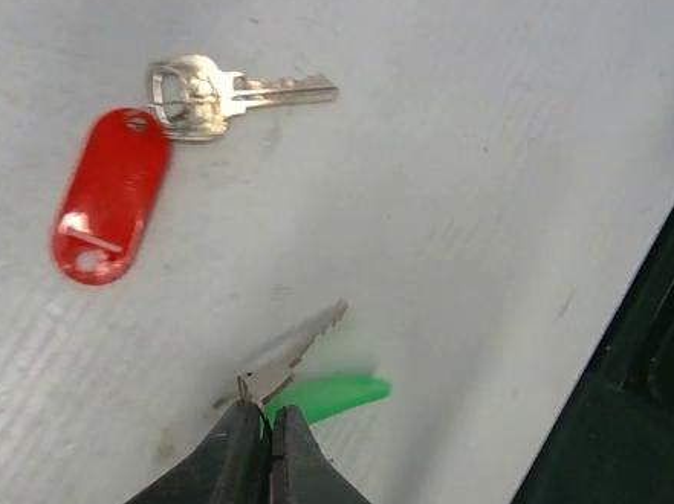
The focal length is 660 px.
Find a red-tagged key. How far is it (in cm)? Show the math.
Position in the image: (112, 194)
Endpoints: (80, 281), (142, 110)
Size in pixels = √((142 − 80)² + (281 − 110)²) = 182 px
Real size ≈ 4.9 cm
Distance = focal length × real size / size in pixels = 660 × 4.9 / 182 = 17.8 cm
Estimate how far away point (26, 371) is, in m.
0.177
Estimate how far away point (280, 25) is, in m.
0.188
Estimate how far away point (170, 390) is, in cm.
18.3
